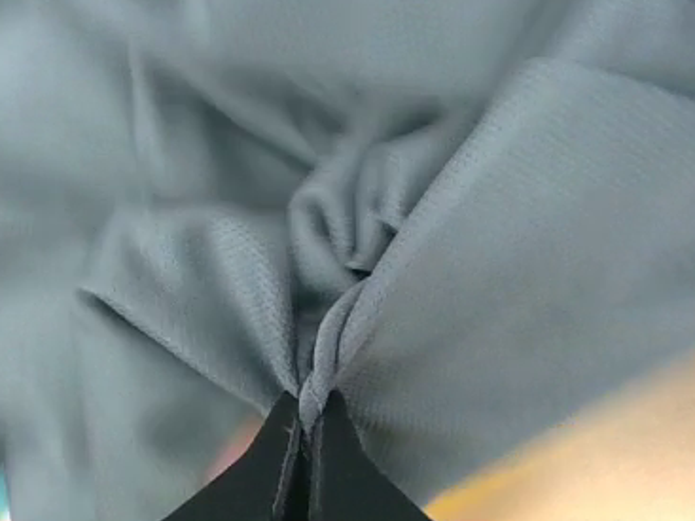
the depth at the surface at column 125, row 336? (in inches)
~6.3 in.
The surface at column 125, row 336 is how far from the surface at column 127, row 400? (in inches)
~0.6 in.
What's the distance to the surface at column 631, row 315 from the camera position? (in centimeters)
~15.6 cm.
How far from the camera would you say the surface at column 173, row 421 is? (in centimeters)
~16.2 cm.
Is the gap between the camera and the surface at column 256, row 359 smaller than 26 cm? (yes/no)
Yes.
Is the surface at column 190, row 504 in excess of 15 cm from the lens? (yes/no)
No.
